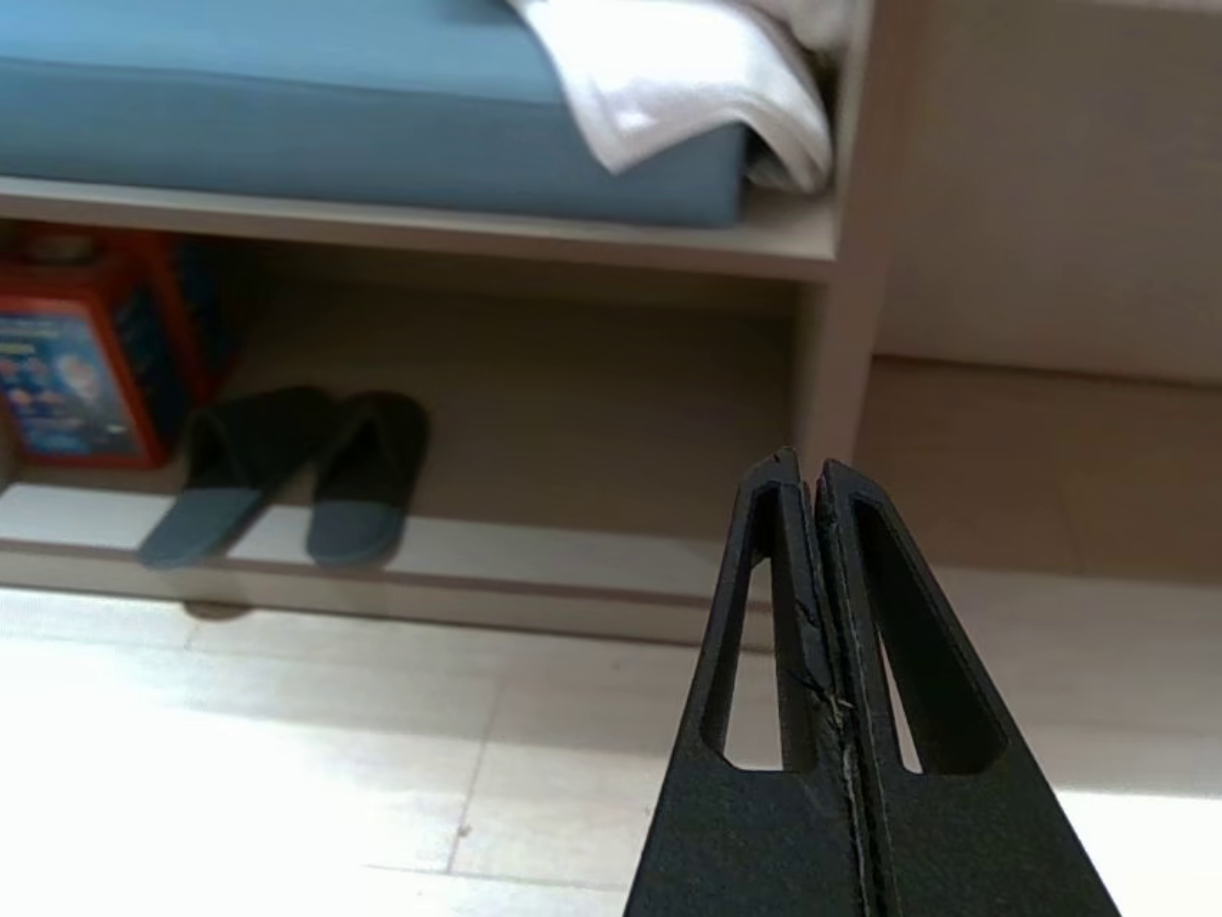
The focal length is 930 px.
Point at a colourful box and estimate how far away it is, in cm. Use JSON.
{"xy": [62, 320], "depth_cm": 83.2}
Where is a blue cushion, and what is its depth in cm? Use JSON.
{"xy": [380, 102], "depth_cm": 60.4}
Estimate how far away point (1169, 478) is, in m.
1.126
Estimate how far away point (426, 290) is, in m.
1.187
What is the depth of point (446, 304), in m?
1.169
